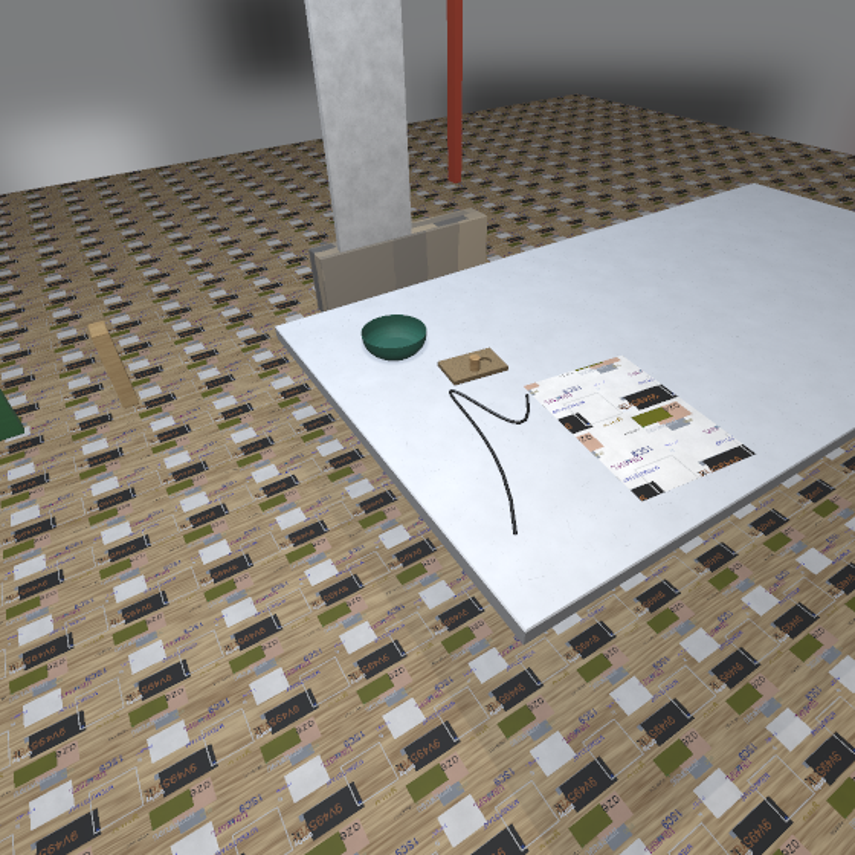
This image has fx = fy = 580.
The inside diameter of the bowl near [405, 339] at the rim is 12 cm.
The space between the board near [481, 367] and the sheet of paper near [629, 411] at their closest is 5 cm.
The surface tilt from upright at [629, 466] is 90°.
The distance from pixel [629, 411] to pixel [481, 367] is 26 cm.
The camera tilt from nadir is 50°.
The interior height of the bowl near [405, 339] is 4 cm.
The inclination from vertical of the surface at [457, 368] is 89°.
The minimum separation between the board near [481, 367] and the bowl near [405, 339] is 4 cm.
